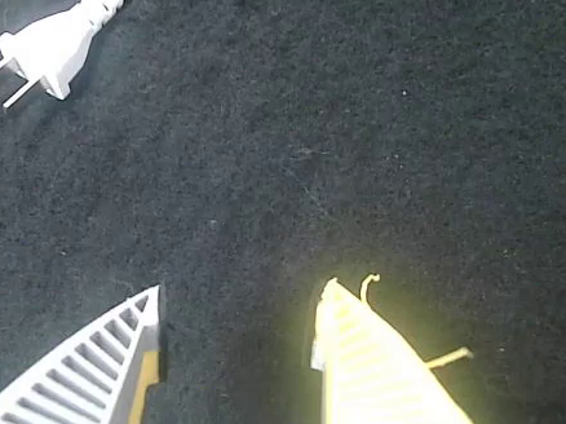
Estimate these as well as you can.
(1) How far does the camera sit from pixel (70, 43) in metres? Reply in plain English.
Solution: Its depth is about 0.170m.
(2) what is distance of the plug @ (53, 48) to the camera
I need it in metres. Reply in plain English.
Solution: Looks like 0.168m.
(3) In this picture, how far from the camera is the worktop @ (445, 111) in metres? Reply in plain English.
Solution: Somewhere near 0.175m.
(4) Along the viewing direction, how far away is pixel (20, 126) in metres? Reply in plain English.
Solution: Roughly 0.171m from the viewpoint.
(5) please estimate depth for pixel (380, 118)
I need it in metres. Reply in plain English.
Solution: Pixel (380, 118) sits about 0.174m away.
(6) What's the depth of pixel (335, 63) in this frame in metres? Reply in plain English.
Solution: I'd estimate 0.179m.
(7) How much distance separates the camera from pixel (368, 215) in metres? Reply in plain English.
Solution: 0.165m.
(8) depth of pixel (525, 138)
I need it in metres. Reply in plain English.
Solution: 0.173m or so.
